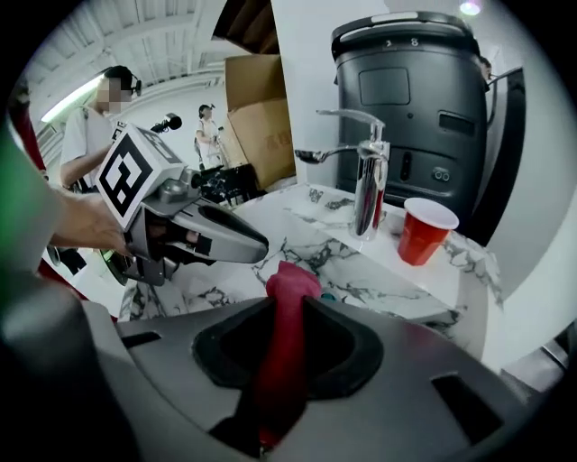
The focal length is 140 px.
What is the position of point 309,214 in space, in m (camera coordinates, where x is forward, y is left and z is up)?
(0.313, -0.047, 0.037)

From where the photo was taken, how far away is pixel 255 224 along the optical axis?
0.328 m

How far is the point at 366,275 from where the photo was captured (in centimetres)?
20.2

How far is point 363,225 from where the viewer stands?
0.204 meters

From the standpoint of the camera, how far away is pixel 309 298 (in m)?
0.102

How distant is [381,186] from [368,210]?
41 mm

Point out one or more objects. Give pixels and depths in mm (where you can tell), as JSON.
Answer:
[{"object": "marble counter", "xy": [306, 248], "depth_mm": 330}, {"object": "red cup", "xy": [425, 230]}, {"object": "red cloth", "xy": [287, 339]}, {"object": "chrome faucet", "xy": [365, 176], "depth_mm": 166}]

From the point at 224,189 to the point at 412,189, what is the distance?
808 mm

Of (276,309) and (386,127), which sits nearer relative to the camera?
(276,309)

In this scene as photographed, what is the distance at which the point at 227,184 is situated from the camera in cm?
66.1

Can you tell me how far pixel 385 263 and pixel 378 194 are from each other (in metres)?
0.099

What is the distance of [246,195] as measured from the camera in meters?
0.771

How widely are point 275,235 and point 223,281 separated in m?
0.187

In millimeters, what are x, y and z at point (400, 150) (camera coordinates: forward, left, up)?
(317, -347, 249)

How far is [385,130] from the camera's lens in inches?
12.51

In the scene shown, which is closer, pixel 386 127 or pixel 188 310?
pixel 188 310

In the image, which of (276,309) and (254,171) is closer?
(276,309)

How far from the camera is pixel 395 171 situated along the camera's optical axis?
0.361 meters
